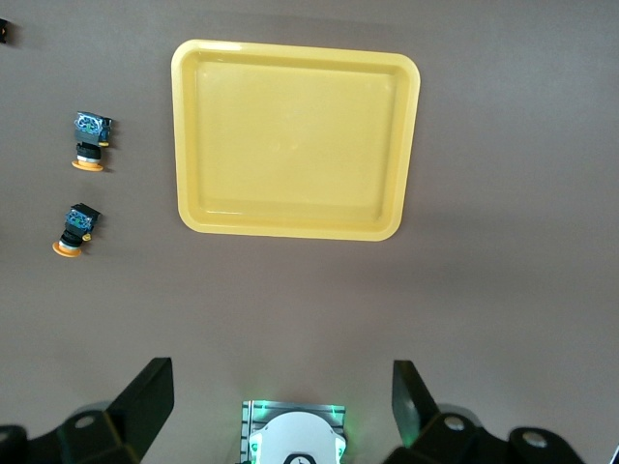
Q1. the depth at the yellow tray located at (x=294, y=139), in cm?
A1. Maybe 55.2cm.

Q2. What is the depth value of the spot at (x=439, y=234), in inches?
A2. It's about 23.8in away.

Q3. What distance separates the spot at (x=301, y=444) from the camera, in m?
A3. That's 0.643m.

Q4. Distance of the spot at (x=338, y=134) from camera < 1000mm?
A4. Yes

